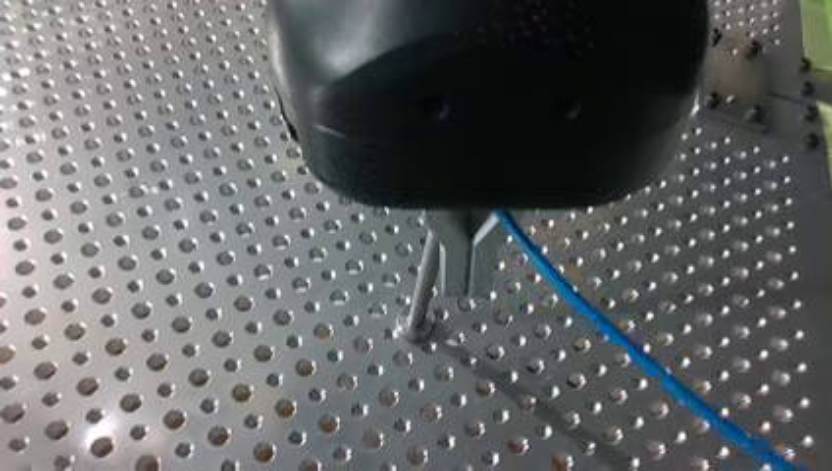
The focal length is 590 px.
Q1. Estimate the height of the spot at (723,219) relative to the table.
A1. Its height is 0 millimetres.

